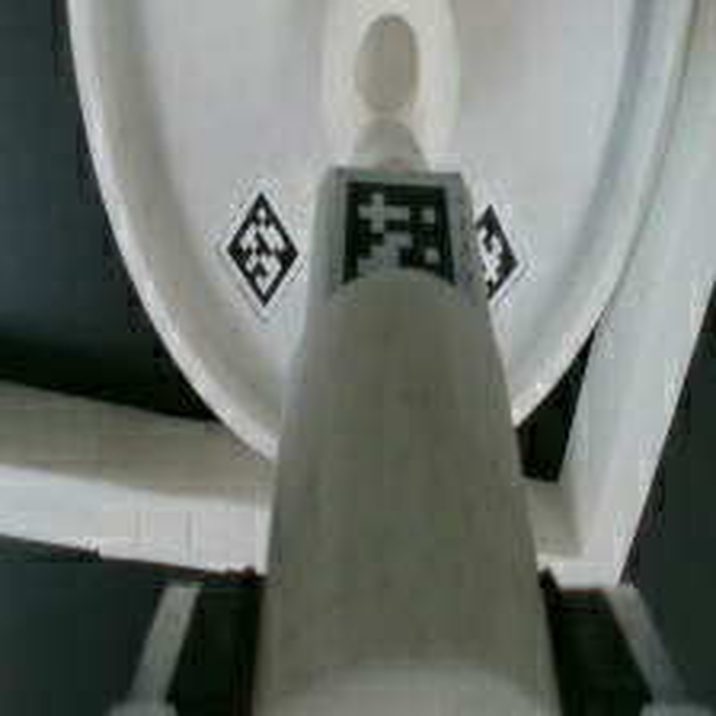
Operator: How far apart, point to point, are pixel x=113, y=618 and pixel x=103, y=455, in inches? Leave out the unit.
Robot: 2.9
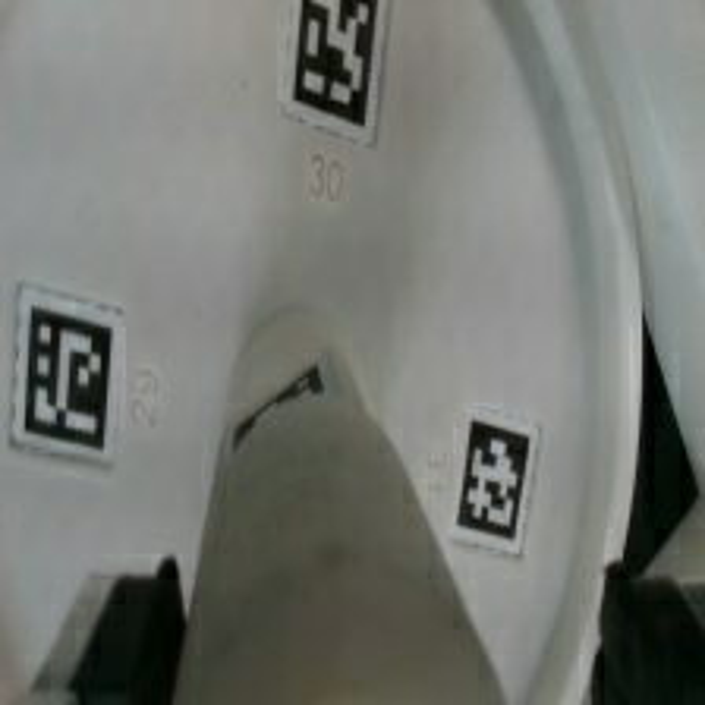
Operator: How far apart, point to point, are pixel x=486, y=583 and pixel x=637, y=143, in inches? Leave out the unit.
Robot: 3.4
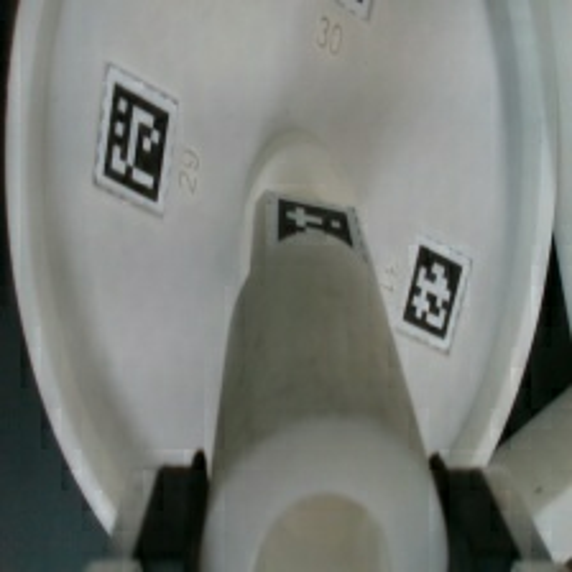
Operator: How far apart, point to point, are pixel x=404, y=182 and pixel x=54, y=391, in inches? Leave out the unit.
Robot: 5.6
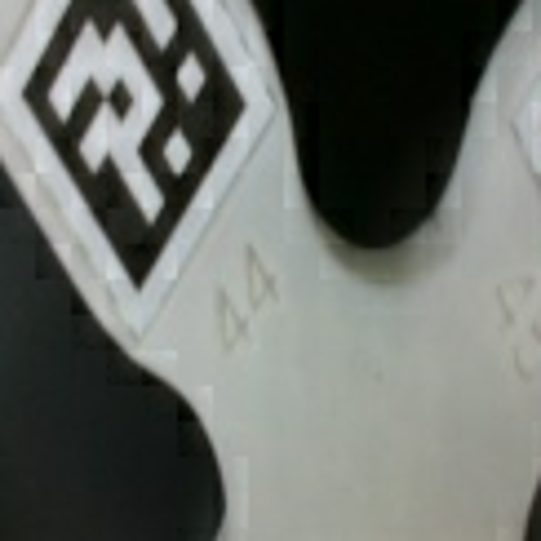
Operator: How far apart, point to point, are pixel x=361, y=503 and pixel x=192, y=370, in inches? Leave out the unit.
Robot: 1.0
